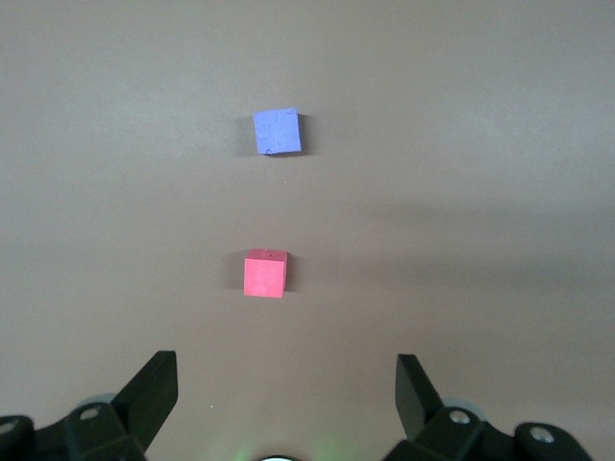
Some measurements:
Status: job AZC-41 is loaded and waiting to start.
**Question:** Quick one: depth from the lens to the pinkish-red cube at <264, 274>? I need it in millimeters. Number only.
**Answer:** 567

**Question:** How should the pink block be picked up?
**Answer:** Grip it gently but firmly by two opposite sides and lift it straight up.

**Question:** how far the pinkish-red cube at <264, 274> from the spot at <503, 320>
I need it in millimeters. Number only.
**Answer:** 419

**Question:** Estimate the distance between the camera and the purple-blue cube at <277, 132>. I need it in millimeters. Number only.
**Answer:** 526

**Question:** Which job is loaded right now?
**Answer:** The loaded job is AZC-41.

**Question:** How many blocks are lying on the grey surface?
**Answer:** There are two blocks on the surface.

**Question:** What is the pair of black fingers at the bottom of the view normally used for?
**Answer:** They are normally used for gripping and holding objects.

